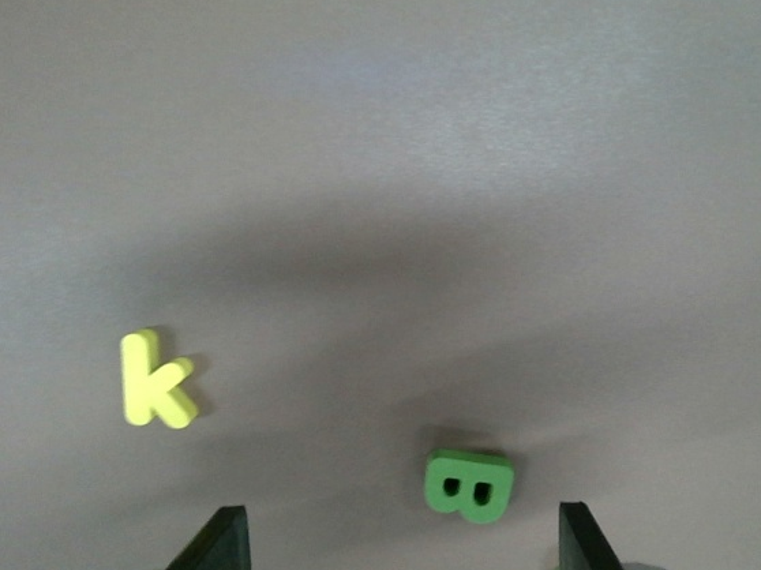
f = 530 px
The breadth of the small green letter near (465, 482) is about 0.032m.
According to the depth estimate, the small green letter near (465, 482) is 0.191m from the camera.
